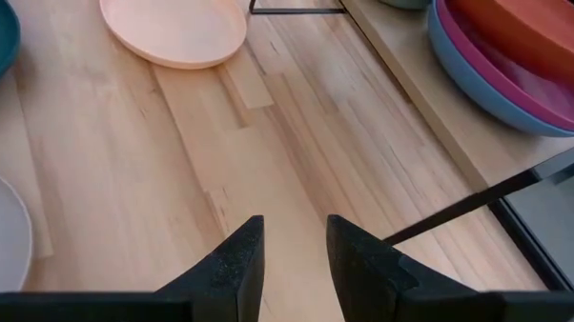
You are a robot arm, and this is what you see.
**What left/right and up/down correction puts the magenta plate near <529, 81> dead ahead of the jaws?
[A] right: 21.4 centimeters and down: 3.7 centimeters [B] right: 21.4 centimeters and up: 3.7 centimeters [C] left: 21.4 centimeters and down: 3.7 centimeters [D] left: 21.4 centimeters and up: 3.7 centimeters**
[B]

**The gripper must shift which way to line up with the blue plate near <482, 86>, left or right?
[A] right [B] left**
[A]

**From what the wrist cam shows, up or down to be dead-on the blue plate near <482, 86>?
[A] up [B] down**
[A]

